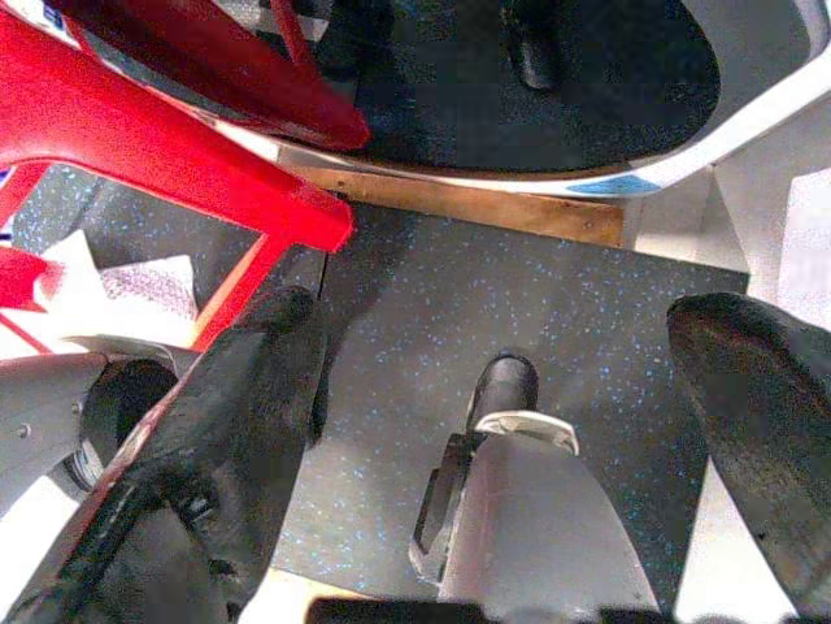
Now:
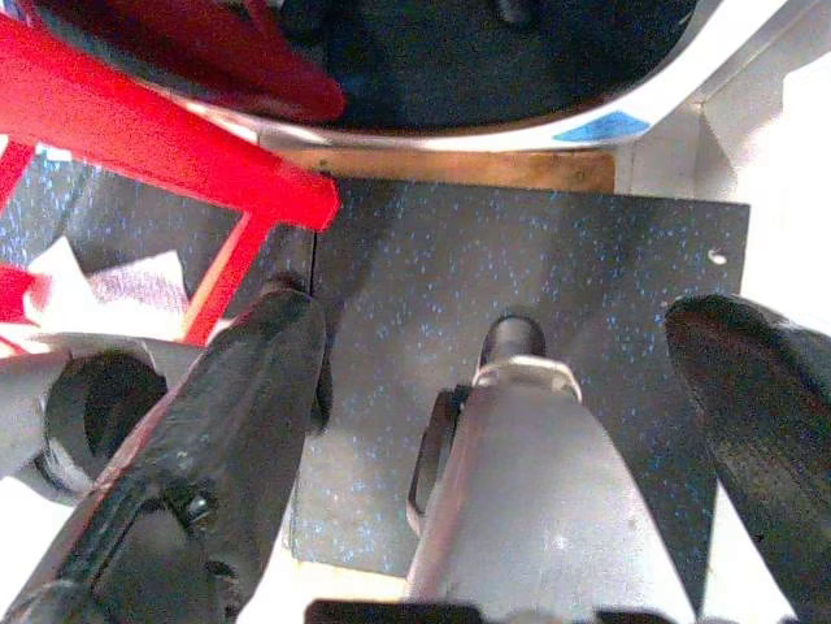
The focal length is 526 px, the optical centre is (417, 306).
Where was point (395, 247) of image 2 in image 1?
[403, 276]
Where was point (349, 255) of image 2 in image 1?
[358, 279]
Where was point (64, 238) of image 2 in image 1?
[80, 230]
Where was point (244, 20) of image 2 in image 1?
[283, 49]
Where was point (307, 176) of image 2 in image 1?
[323, 197]
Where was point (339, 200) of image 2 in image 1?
[353, 225]
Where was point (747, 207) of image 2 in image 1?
[746, 276]
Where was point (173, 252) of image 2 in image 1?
[186, 256]
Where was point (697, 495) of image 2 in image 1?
[670, 549]
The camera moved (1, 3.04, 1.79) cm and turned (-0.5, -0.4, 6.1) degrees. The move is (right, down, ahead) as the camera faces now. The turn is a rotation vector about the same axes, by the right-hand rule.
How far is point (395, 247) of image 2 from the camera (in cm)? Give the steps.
Same point in image 1: (403, 276)
Lens distortion: small
Without the rotation = (403, 276) rotated by (0.5, 0.4, -6.1) degrees = (403, 273)
Parallax in y = 273 − 247 = 26 px
Pixels from centre = 273 − 306 = -33 px
Depth = (focal length × move down − pixels from centre × move ahead) / parallax = (526 × 3.04 − (-33) × 1.79) / 26 = (1599.04 − (-59.07)) / 26 = 1658.11 / 26 = 63.8 cm
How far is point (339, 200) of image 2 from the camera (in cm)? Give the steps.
Same point in image 1: (353, 225)
Lens distortion: small
Without the rotation = (353, 225) rotated by (0.5, 0.4, -6.1) degrees = (348, 227)
Parallax in y = 227 − 200 = 27 px
Pixels from centre = 227 − 306 = -79 px
Depth = (focal length × move down − pixels from centre × move ahead) / parallax = (526 × 3.04 − (-79) × 1.79) / 27 = (1599.04 − (-141.41)) / 27 = 1740.45 / 27 = 64.5 cm
